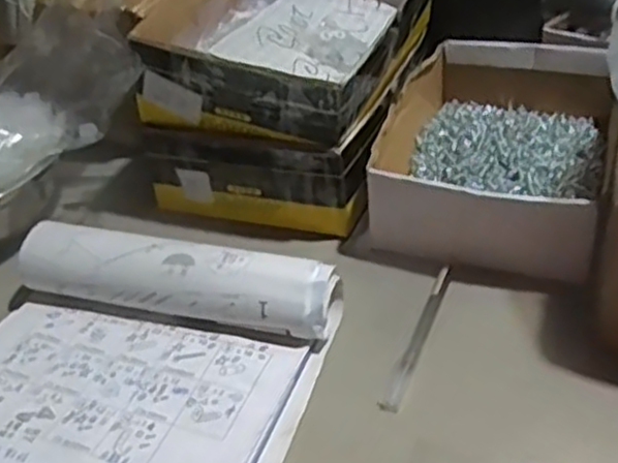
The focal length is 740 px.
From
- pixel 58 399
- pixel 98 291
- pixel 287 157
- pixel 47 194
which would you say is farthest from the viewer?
pixel 47 194

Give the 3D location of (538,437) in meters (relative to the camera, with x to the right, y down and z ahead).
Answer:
(0.127, 0.113, 0.409)

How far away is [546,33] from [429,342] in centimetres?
37.7

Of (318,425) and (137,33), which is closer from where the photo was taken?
(318,425)

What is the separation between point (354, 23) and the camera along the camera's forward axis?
680mm

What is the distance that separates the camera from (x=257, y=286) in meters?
0.46

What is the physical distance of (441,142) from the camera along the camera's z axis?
649mm

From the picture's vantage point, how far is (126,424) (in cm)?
42.9

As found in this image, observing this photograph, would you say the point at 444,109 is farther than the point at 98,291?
Yes

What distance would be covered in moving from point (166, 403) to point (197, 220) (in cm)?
21.8

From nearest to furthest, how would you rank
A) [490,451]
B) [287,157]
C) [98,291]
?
1. [490,451]
2. [98,291]
3. [287,157]

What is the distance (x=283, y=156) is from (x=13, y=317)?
0.738 ft

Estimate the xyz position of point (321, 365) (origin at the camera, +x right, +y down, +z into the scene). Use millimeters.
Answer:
(8, 82, 456)

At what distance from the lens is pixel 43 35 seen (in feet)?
2.10

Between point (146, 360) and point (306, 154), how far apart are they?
18.6 cm

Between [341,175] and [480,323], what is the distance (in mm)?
148

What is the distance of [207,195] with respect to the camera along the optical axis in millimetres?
603

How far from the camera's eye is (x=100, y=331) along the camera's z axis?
19.37 inches

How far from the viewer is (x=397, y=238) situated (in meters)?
0.54

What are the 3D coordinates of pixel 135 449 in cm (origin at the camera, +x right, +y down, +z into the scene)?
(-9.7, 12.2, 41.4)

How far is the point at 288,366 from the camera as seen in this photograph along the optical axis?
45.1 centimetres

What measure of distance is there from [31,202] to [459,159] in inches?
14.06

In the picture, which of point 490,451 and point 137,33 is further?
point 137,33
